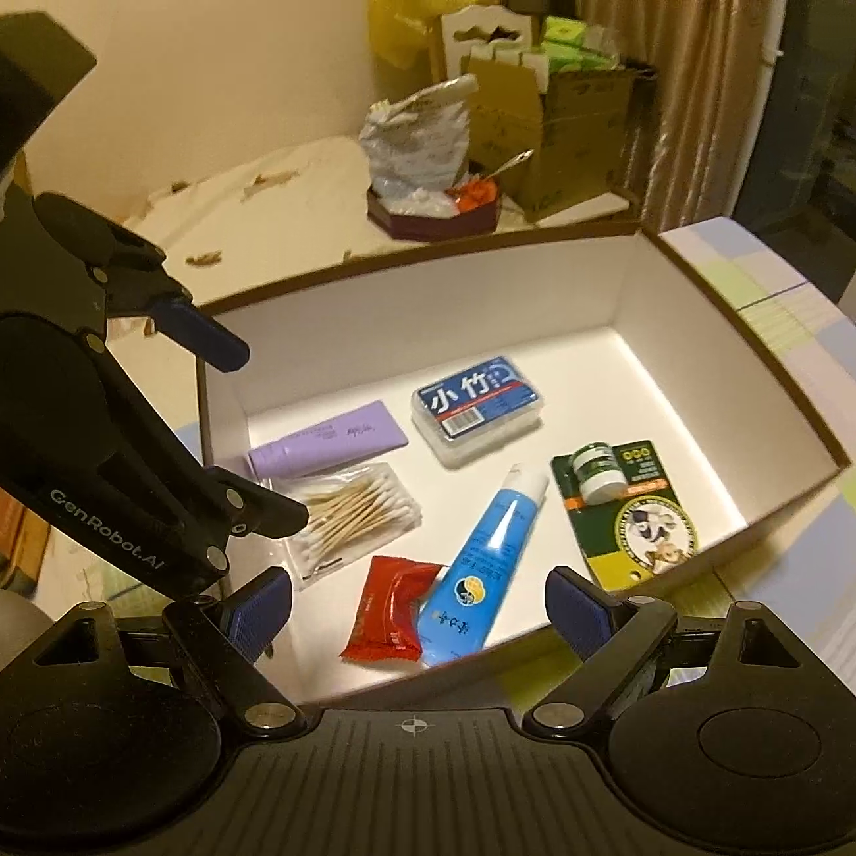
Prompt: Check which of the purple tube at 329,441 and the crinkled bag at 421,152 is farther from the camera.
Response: the crinkled bag

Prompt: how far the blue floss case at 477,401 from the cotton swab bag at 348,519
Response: 4.8 inches

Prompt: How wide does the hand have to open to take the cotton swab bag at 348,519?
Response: 3.2 inches

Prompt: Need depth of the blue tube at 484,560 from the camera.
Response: 11.5 inches

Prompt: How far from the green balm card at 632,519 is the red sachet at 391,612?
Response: 7.1 inches

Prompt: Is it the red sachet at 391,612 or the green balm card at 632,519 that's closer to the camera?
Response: the red sachet

